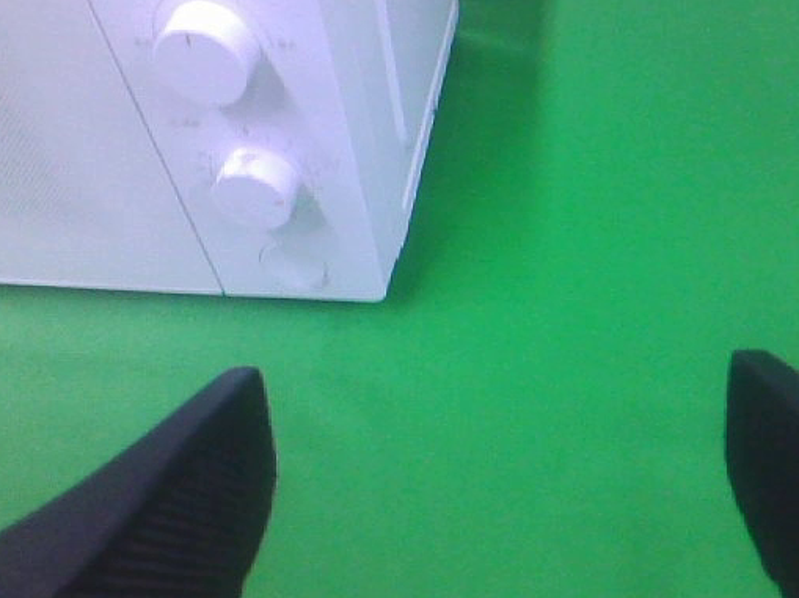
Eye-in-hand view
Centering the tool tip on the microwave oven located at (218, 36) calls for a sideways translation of 3.7in left.
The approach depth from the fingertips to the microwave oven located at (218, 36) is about 7.7in.
